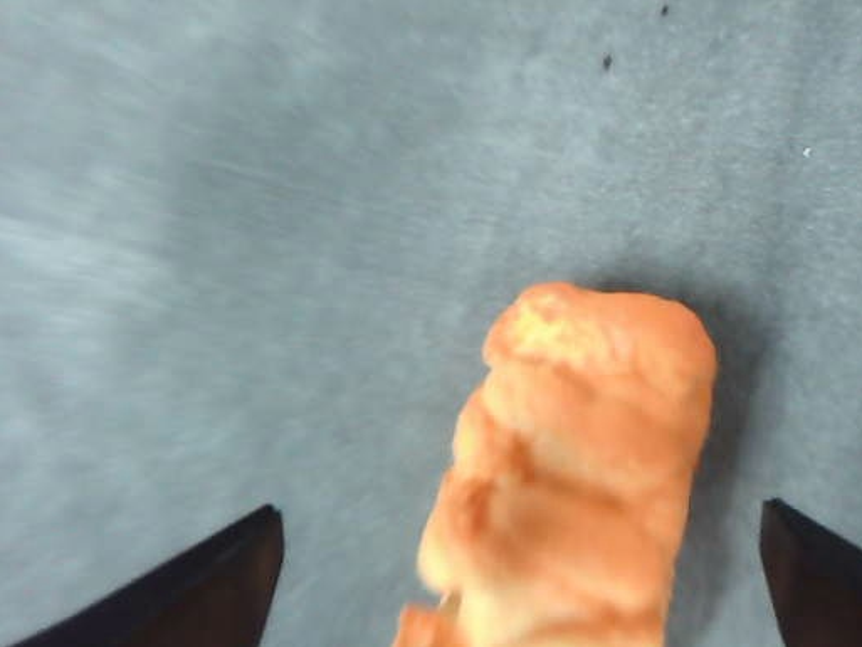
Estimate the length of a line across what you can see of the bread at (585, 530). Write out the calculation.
Real span ≈ 5.5 cm
Edge pixels: (437, 502), (678, 549)
Span in pixels = √((678 - 437)² + (549 - 502)²) = 246 px
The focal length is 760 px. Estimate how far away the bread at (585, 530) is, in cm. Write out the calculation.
Distance = focal length × real span / span in pixels = 760 × 5.5 / 246 = 17.0 cm
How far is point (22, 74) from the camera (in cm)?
29.9
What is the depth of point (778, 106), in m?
0.209
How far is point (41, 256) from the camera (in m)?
0.273
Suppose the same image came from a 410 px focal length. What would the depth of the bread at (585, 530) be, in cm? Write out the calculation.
Distance = focal length × real span / span in pixels = 410 × 5.5 / 246 = 9.2 cm
